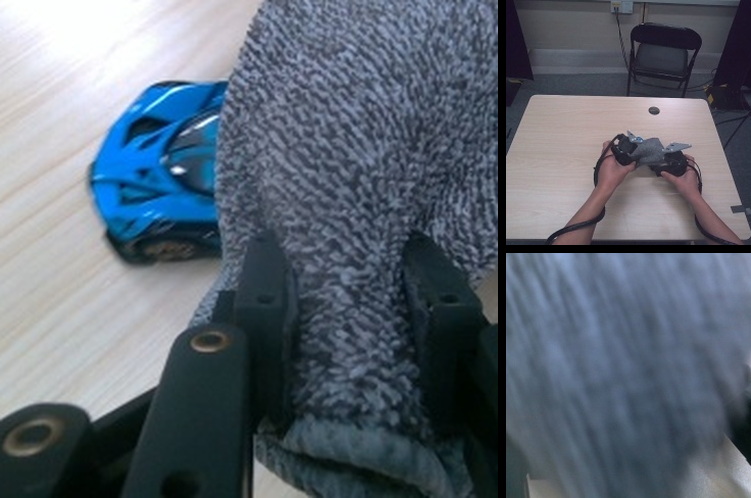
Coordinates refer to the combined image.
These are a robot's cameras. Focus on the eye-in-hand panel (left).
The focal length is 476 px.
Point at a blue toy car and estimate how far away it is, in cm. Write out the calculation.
Position in the image: (153, 171)
Opposite edges: (152, 261), (159, 84)
Apparent span = √((159 - 152)² + (261 - 84)²) = 177 px
True span ≈ 6.8 cm
Distance from the camera = focal length · true span / apparent span = 476 · 6.8 / 177 = 18.3 cm
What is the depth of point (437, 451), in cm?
7.1
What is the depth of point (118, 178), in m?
0.17
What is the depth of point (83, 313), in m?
0.17
